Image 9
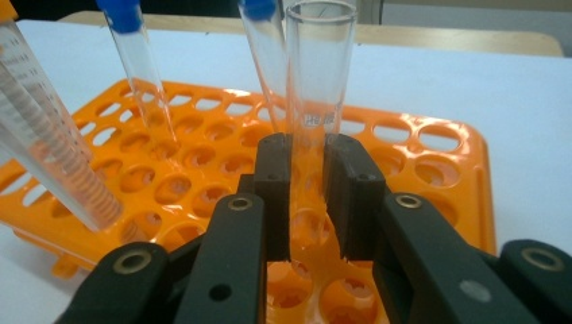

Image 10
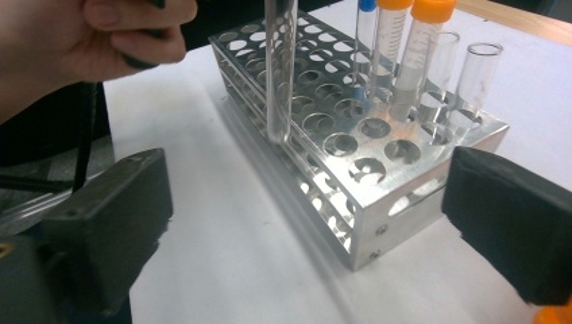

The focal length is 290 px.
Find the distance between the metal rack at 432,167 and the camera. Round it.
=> The camera sees the metal rack at 432,167 at a depth of 15 centimetres.
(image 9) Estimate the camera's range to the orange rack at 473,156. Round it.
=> The photo places the orange rack at 473,156 at a depth of 13 centimetres.
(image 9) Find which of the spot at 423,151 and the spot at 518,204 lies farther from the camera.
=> Ranking the spot at 423,151 and the spot at 518,204 by depth, the farther comes out as the spot at 518,204.
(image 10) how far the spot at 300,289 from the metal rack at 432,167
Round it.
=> The metal rack at 432,167 lies at a distance from the spot at 300,289 of about 11 centimetres.
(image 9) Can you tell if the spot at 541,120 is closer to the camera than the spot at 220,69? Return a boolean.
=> True
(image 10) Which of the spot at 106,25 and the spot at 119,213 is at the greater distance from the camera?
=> Of the pair the spot at 106,25 and the spot at 119,213, the one farther out is the spot at 106,25.
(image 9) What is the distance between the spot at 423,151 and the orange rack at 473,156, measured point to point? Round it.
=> Measured in 3D, the distance from the spot at 423,151 to the orange rack at 473,156 is 2 centimetres.
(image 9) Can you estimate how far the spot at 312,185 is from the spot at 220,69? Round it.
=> Taking depth into account, the spot at 220,69 and the spot at 312,185 are 26 centimetres apart.
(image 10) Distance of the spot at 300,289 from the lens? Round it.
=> In camera coordinates, the spot at 300,289 has a depth of 19 centimetres.
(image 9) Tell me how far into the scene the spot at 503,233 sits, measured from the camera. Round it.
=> The z-distance from the camera to the spot at 503,233 is 15 centimetres.
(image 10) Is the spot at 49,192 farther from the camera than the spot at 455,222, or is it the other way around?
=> Between the spot at 455,222 and the spot at 49,192, the one that lies farther from the camera is the spot at 49,192.
